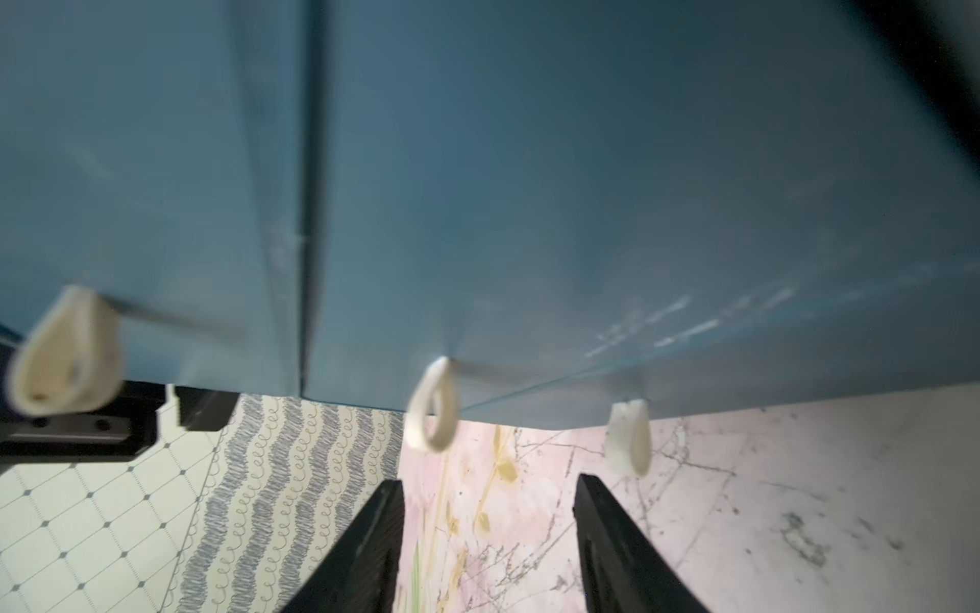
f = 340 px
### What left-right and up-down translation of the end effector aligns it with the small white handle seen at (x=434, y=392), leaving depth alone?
14 mm left; 26 mm up

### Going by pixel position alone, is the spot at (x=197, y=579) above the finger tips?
no

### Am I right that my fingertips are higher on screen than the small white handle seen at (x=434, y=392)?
no

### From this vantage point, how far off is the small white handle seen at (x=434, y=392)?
92 mm

